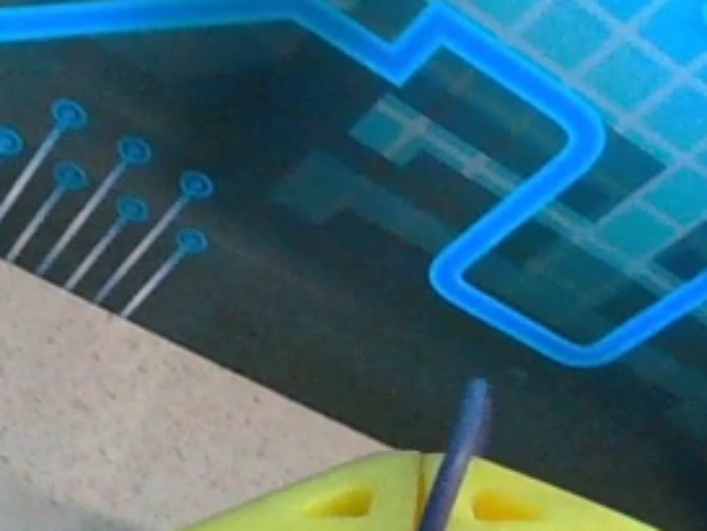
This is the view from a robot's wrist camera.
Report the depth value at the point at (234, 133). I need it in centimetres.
50.2
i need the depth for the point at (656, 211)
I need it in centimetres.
50.9
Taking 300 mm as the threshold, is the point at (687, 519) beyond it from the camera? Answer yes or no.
Yes
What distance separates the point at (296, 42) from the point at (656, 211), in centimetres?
20.3
